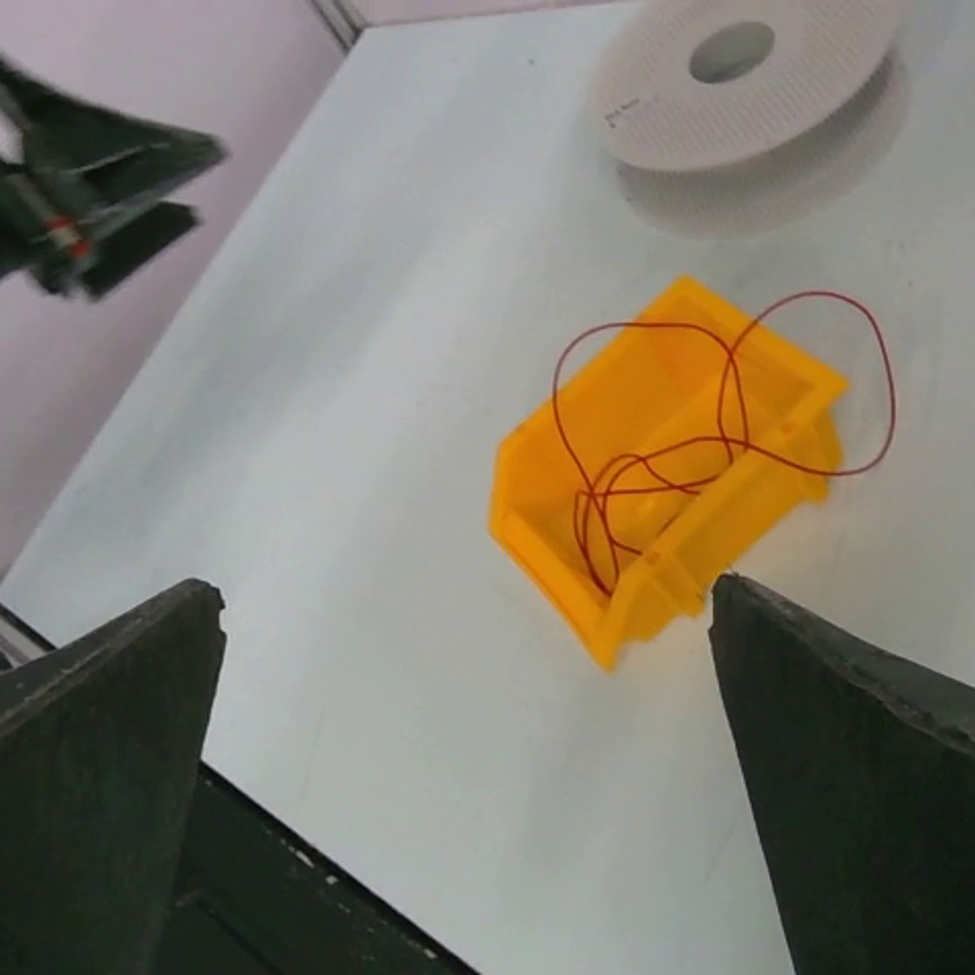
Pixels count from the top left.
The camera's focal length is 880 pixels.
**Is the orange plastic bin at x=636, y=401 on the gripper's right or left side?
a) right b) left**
a

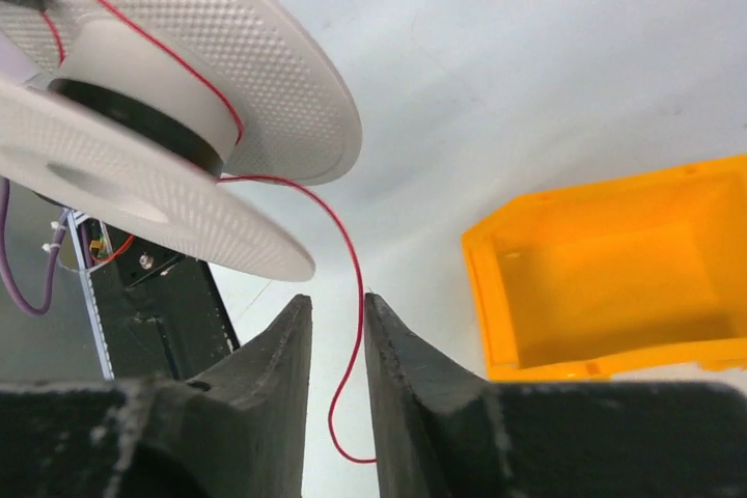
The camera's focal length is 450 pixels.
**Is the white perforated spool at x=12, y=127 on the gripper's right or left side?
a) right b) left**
b

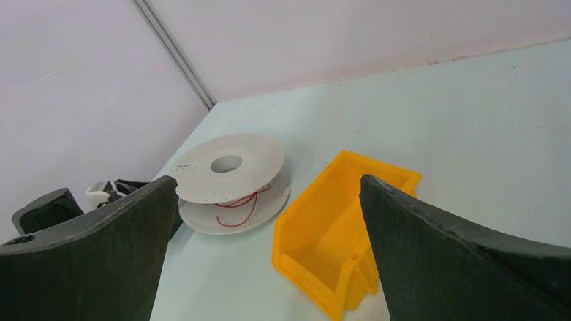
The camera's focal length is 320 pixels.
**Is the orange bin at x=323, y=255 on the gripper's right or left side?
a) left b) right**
b

